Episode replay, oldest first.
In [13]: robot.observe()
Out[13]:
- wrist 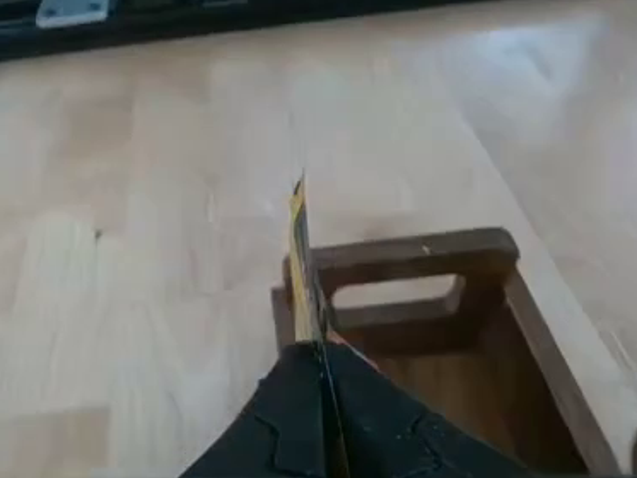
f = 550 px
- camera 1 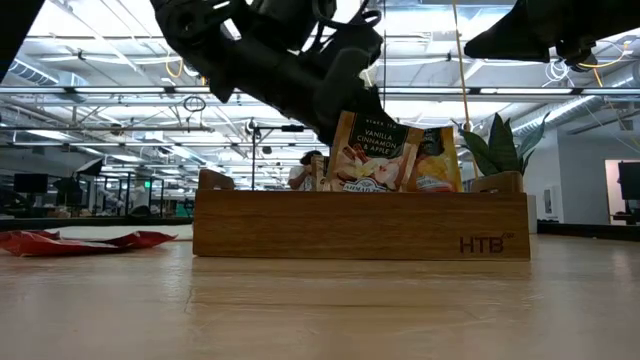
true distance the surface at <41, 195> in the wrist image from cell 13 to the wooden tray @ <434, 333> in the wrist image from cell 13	0.21 meters
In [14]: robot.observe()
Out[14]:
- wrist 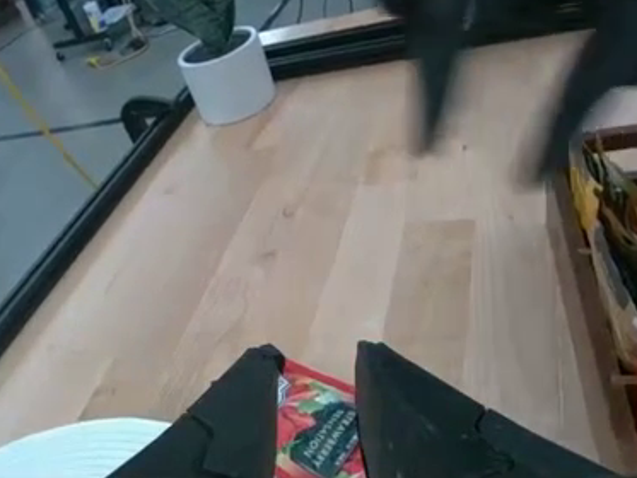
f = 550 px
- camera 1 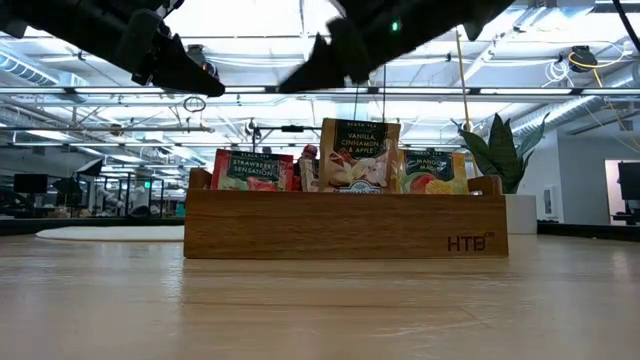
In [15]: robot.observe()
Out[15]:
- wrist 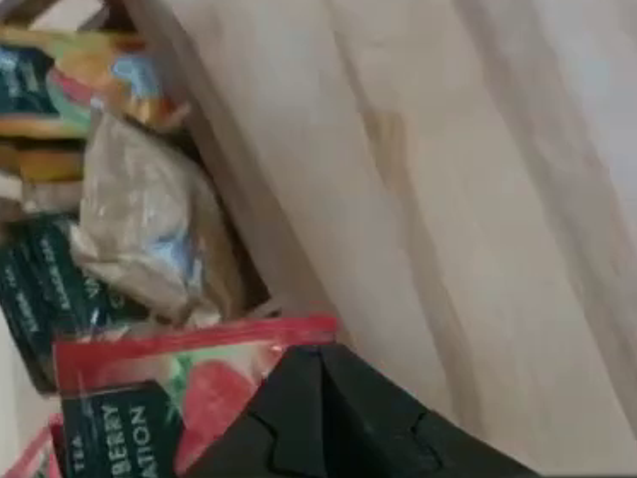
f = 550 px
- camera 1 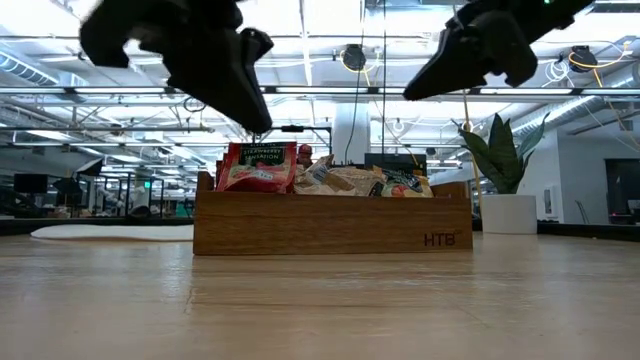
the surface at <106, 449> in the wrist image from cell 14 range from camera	0.32 meters
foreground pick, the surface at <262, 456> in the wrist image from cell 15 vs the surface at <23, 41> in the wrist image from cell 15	the surface at <262, 456> in the wrist image from cell 15
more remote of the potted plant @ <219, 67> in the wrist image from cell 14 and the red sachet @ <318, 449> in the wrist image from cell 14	the potted plant
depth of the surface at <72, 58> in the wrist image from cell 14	4.48 meters
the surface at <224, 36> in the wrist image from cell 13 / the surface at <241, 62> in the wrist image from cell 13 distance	0.04 meters
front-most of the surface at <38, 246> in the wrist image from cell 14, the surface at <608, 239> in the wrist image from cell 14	the surface at <608, 239> in the wrist image from cell 14
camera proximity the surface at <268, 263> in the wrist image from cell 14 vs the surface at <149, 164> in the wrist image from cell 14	the surface at <268, 263> in the wrist image from cell 14
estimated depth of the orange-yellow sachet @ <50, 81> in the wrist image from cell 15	0.18 meters
